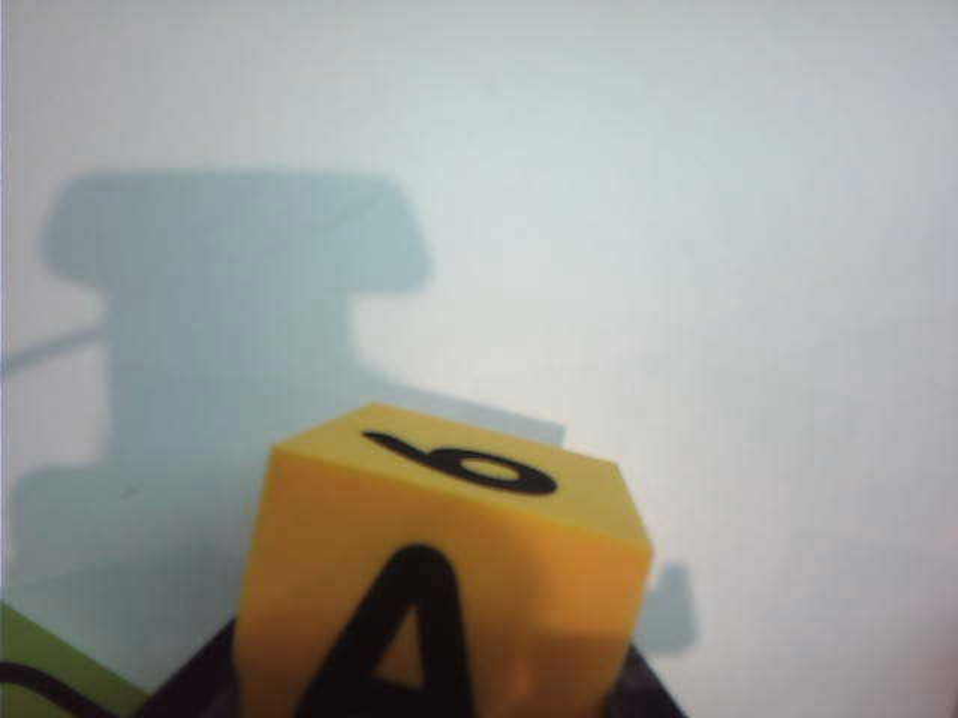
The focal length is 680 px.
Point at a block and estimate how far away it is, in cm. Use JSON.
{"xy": [446, 569], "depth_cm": 8.4}
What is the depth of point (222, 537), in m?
0.154
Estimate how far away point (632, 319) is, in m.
0.164
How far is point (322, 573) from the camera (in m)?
0.085
